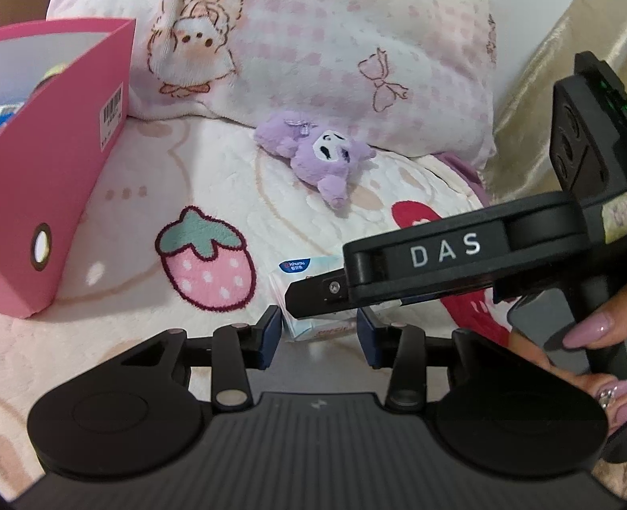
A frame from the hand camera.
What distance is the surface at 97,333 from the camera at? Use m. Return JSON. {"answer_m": 0.129}
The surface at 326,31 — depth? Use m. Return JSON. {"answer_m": 0.247}
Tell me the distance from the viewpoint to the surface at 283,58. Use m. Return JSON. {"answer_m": 0.248}
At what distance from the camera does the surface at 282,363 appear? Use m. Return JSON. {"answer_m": 0.164}
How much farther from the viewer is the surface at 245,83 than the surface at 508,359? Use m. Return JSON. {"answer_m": 0.181}
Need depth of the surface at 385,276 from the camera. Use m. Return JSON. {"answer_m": 0.083}
